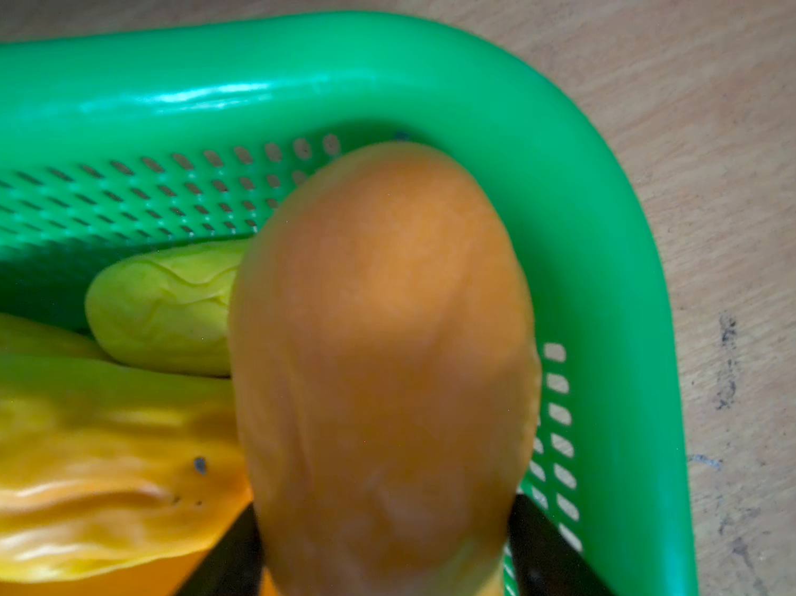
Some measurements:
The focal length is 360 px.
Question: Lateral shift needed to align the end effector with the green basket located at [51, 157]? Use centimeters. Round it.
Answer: Left by 8 cm.

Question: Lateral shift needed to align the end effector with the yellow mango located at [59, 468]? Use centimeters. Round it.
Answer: Left by 8 cm.

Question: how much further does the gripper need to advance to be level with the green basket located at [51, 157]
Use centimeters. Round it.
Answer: Approximately 3 cm.

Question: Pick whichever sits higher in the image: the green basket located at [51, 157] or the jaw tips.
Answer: The green basket located at [51, 157].

